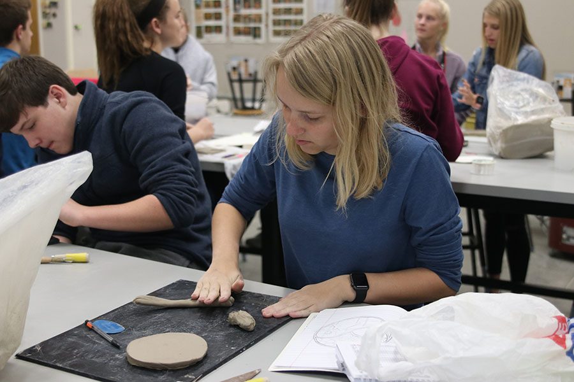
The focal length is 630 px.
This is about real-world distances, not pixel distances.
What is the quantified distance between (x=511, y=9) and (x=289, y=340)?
2914 millimetres

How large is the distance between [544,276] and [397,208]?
103 inches

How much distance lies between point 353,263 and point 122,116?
0.81 meters

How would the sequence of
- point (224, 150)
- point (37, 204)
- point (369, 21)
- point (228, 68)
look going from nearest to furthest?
point (37, 204)
point (369, 21)
point (224, 150)
point (228, 68)

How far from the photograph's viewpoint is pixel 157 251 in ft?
5.99

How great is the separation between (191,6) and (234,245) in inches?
209

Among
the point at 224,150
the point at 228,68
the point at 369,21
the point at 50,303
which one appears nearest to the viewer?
the point at 50,303

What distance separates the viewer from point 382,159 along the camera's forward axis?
1314 millimetres

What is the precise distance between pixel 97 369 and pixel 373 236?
24.7 inches

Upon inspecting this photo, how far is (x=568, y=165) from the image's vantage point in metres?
2.29

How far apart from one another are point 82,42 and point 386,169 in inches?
174

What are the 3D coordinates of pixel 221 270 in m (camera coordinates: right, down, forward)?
(-0.14, 0.17, 1.36)

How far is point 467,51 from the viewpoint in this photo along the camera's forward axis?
5.17 meters

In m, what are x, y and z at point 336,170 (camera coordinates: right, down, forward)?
(0.10, -0.04, 1.32)

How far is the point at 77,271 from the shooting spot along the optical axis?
4.79 ft

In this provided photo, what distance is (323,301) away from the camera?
124 cm

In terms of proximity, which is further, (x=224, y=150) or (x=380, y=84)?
(x=224, y=150)

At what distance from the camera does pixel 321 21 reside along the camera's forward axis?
4.29ft

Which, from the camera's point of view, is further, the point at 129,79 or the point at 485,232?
the point at 485,232

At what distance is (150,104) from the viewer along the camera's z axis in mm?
1787

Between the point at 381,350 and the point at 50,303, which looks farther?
the point at 50,303

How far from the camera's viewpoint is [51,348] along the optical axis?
1.08m

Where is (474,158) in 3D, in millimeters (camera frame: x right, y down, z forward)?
(733, -129, 2471)
